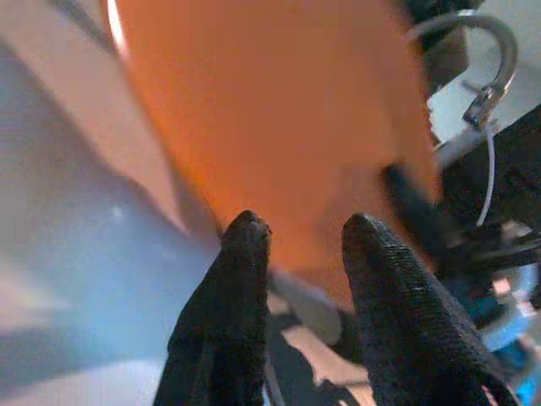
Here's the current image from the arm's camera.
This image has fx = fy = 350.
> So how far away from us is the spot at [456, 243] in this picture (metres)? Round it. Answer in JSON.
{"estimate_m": 0.22}
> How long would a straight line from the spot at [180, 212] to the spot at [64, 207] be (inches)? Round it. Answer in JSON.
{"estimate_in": 3}
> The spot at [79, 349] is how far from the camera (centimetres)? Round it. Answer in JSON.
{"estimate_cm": 12}
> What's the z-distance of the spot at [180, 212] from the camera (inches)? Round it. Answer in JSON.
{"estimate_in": 8}
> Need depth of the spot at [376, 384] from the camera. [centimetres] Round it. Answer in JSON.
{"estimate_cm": 7}
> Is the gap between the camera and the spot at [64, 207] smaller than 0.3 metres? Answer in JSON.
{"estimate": true}
